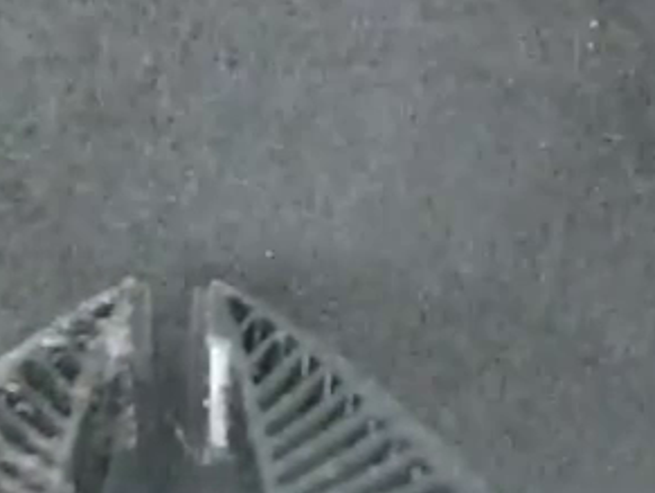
What's the distance between the spot at pixel (223, 50) and the spot at pixel (518, 147)?
(A) 9.4 cm
(B) 20.1 cm
(C) 4.4 cm
Answer: (C)
The spot at pixel (413, 104) and the spot at pixel (255, 28): distance?
(A) 2.4 cm
(B) 4.0 cm
Answer: (A)
Based on this photo, what's the distance between the spot at pixel (332, 118) and the spot at pixel (151, 289)?
Answer: 3.3 cm
